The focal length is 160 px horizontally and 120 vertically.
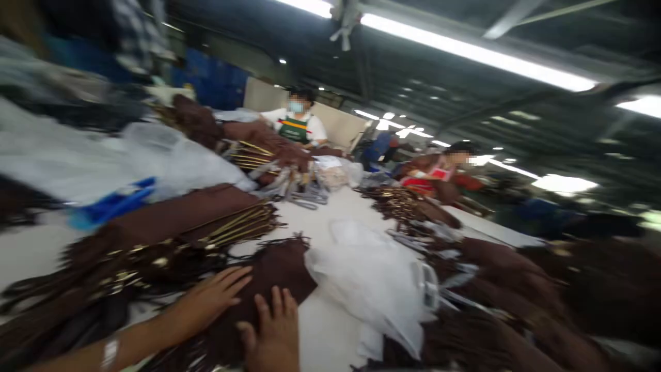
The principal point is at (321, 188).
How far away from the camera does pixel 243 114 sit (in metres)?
1.354

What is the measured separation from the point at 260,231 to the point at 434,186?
1709 mm

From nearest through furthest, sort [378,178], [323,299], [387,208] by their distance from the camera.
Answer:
[323,299] < [387,208] < [378,178]

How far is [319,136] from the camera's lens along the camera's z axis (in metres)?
1.704

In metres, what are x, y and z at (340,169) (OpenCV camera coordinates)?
(0.119, -0.154, 1.004)

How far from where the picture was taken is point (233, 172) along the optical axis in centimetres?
65.9

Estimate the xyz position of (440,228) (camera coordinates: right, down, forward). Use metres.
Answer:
(0.640, 0.290, 0.864)

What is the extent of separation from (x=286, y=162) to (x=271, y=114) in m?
1.253

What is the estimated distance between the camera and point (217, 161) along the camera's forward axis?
1.907 ft

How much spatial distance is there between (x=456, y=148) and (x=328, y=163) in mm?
1370

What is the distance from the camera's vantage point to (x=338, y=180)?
103.3cm

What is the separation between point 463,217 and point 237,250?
5.556 feet

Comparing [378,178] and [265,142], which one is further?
[378,178]

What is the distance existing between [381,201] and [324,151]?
69.4cm

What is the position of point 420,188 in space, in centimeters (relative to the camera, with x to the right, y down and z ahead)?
(99.2, -0.1, 162.1)

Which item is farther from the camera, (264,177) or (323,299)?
(264,177)

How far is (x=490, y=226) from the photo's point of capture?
4.605 feet

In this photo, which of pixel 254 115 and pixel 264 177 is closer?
pixel 264 177

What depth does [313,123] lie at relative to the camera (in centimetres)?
161.6

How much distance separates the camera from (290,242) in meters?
0.561

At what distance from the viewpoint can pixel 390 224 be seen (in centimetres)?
89.5

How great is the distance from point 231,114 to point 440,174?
6.443 ft

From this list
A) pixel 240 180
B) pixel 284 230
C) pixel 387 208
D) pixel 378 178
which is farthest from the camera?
pixel 378 178
